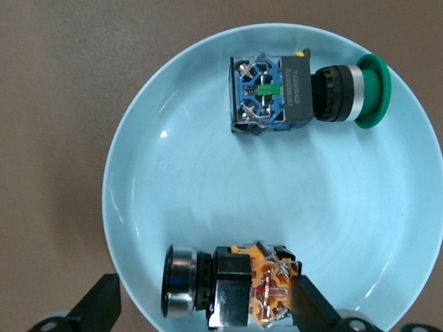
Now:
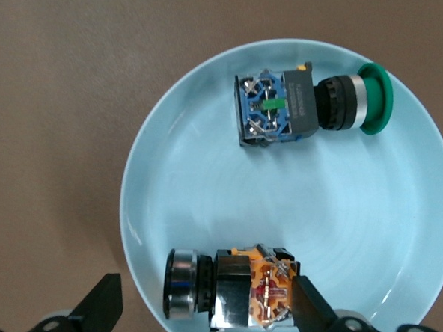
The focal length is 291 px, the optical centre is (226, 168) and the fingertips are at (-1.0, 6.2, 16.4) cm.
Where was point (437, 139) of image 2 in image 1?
[430, 136]
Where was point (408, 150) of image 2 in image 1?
[401, 147]
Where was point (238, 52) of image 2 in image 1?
[235, 34]
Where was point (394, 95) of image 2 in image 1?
[392, 89]
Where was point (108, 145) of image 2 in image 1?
[95, 123]
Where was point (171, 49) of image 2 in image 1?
[166, 26]
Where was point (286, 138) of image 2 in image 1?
[279, 126]
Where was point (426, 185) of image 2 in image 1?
[416, 183]
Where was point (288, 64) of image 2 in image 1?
[286, 49]
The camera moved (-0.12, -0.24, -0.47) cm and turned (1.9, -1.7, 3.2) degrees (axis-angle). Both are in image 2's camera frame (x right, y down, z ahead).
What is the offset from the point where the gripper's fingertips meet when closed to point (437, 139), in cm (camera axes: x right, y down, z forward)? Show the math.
Match in image 1: (430, 136)
Lens distortion: small
Without the rotation = (430, 136) rotated by (-1.9, 1.7, -3.2) degrees = (440, 133)
Shift in y = 133 - 139 = -6 px, too small to triangulate
Depth by eye ≈ 15.8 cm
Right of the camera = (x - centre x) · depth / focal length = (437 - 226) · 15.8 / 291 = 11.5 cm
Down from the camera = (y - centre y) · depth / focal length = (139 - 168) · 15.8 / 291 = -1.6 cm
From the fingertips = (right, down, depth) - fingertips = (11.5, -1.6, 15.8) - (-1.0, 6.2, 16.4) = (12.5, -7.8, -0.6) cm
Would closing now pinch that exact spot? no
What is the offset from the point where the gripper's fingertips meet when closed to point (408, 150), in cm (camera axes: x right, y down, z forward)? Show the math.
Match in image 1: (401, 147)
Lens distortion: small
Without the rotation = (401, 147) rotated by (-1.9, 1.7, -3.2) degrees = (411, 146)
Shift in y = 146 - 150 = -4 px, too small to triangulate
Depth by eye ≈ 16.9 cm
Right of the camera = (x - centre x) · depth / focal length = (408 - 226) · 16.9 / 291 = 10.6 cm
Down from the camera = (y - centre y) · depth / focal length = (150 - 168) · 16.9 / 291 = -1.0 cm
From the fingertips = (right, down, depth) - fingertips = (10.6, -1.0, 16.9) - (-1.0, 6.2, 16.4) = (11.6, -7.2, 0.5) cm
Would closing now pinch that exact spot? no
